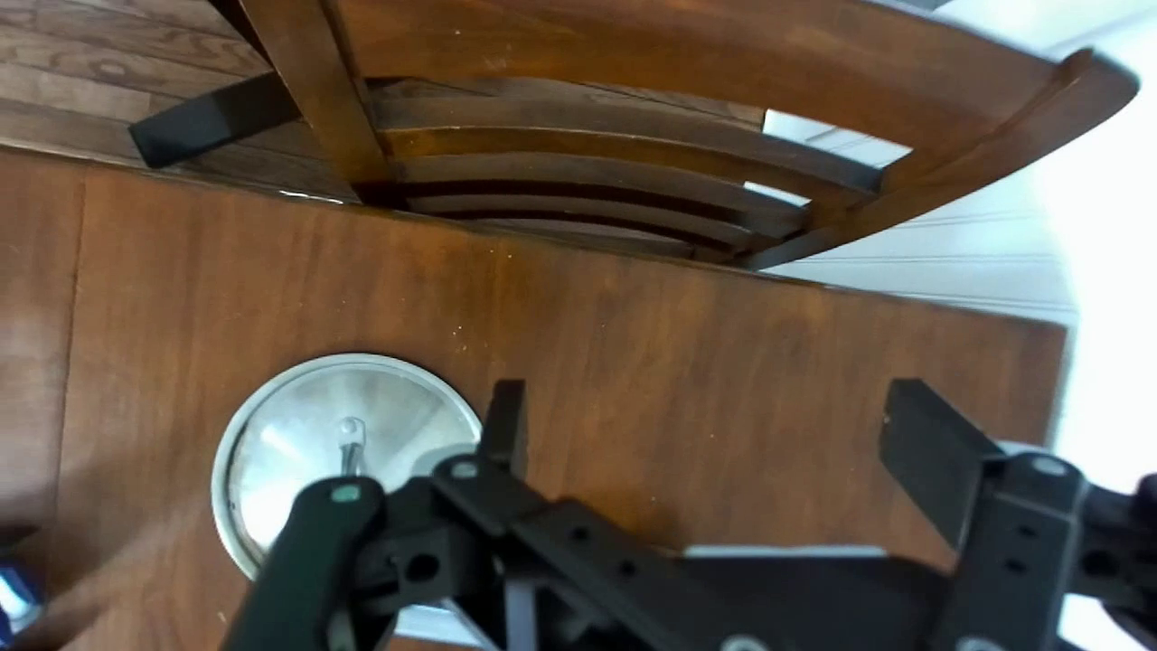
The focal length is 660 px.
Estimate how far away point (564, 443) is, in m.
0.502
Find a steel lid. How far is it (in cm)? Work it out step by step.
Pixel: (359, 414)
Opposite edges: (212, 506), (437, 377)
Span in the image = sqrt((437 - 212)**2 + (506 - 377)**2) = 259 px
Physical span ~ 17.7 cm
Distance = focal length * physical span / span in the image = 660 * 17.7 / 259 = 45.1 cm
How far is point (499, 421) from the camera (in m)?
0.135
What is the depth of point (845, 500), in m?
0.550
